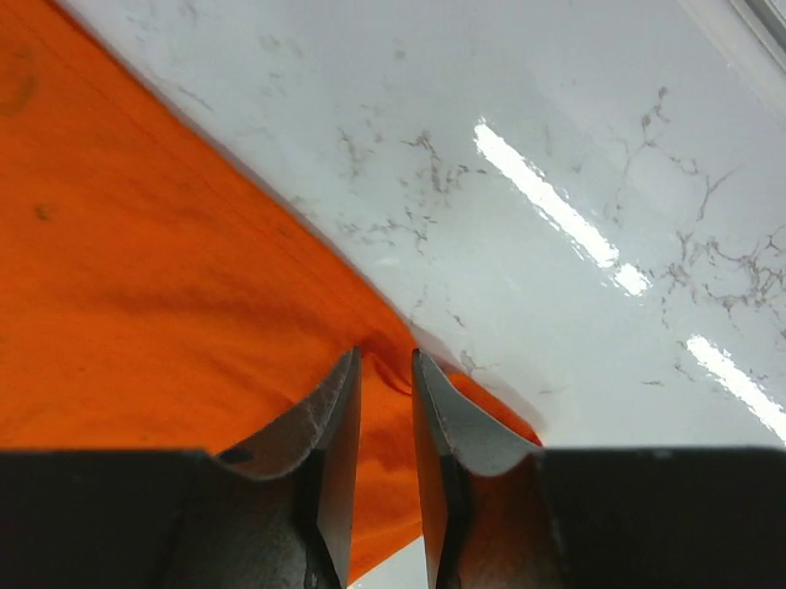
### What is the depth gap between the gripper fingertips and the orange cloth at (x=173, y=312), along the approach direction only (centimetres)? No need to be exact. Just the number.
5

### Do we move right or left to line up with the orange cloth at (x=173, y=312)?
left

